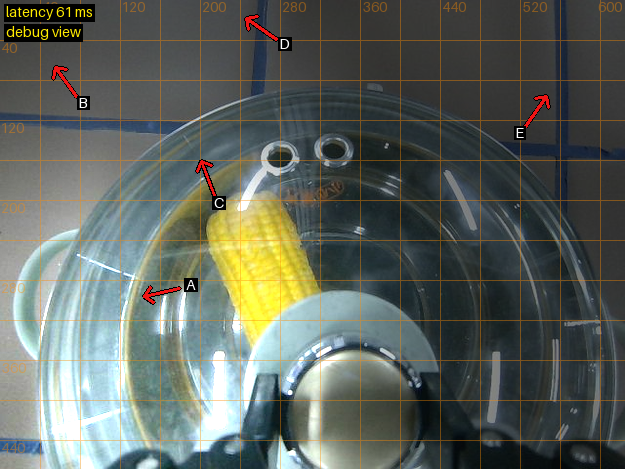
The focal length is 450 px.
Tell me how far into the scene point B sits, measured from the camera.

0.347 m.

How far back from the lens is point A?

0.214 m.

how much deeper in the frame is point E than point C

0.154 m.

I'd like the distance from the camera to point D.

0.355 m.

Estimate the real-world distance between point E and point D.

0.244 m.

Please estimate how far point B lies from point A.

0.237 m.

